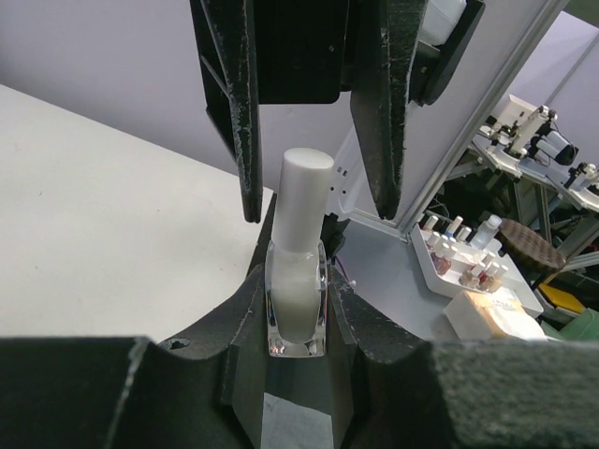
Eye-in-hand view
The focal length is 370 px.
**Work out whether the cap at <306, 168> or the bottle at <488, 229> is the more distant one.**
The bottle

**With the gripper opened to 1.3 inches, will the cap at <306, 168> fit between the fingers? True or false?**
True

